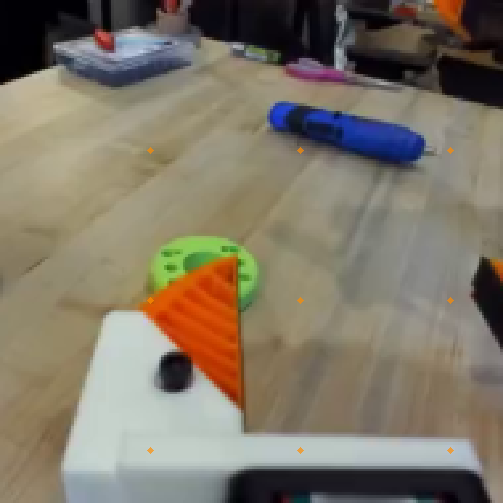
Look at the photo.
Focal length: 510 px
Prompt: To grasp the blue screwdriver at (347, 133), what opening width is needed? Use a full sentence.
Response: The blue screwdriver at (347, 133) is approximately 1.7 in in width.

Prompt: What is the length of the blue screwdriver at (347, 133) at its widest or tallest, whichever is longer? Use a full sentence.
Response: Tip to tip, the blue screwdriver at (347, 133) measures about 8.2 in.

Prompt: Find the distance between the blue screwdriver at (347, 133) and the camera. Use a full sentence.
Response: The distance from the camera to the blue screwdriver at (347, 133) is 25.6 in.

